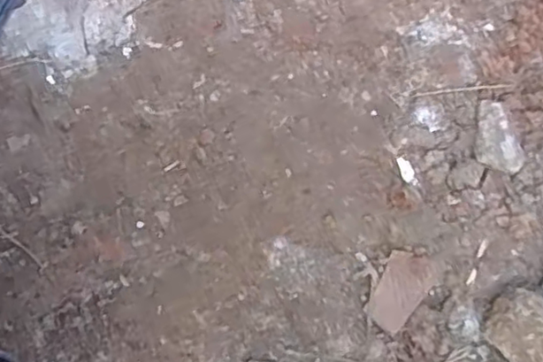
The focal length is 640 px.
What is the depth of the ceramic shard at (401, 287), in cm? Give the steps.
Opposite edges: (427, 256), (378, 327)
Physical size ≈ 8.3 cm
Size in pixels = √((427 - 378)² + (327 - 256)²) = 86 px
Distance from the camera = focal length × physical size / size in pixels = 640 × 8.3 / 86 = 61.8 cm
